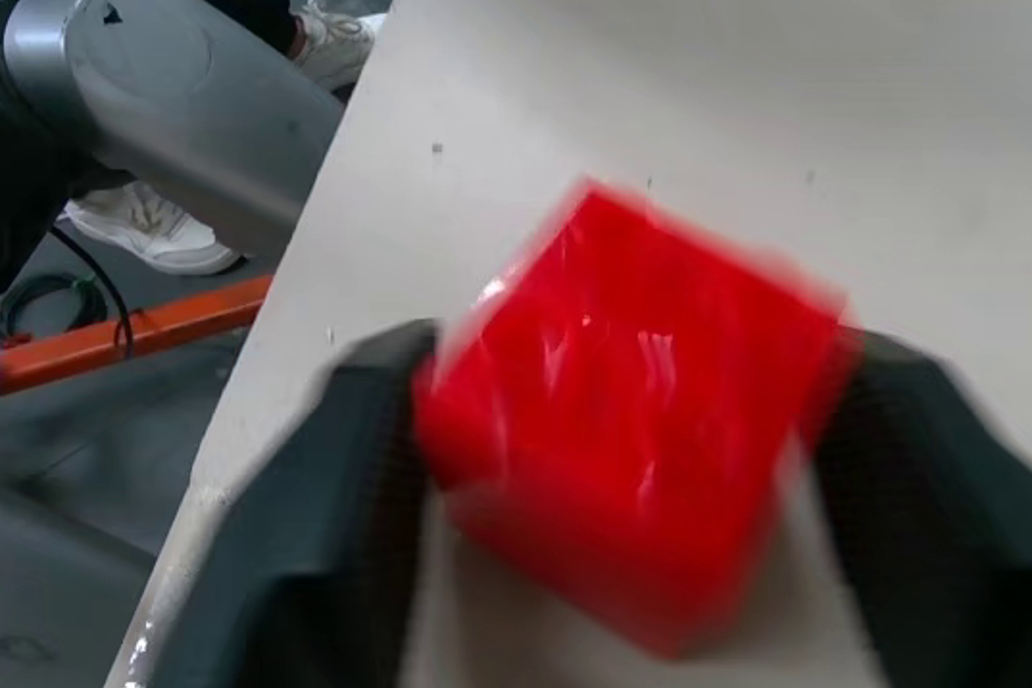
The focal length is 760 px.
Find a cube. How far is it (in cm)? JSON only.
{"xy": [629, 408], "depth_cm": 7.3}
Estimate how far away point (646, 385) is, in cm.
7.4
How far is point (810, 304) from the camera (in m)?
0.077
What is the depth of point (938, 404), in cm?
7.7
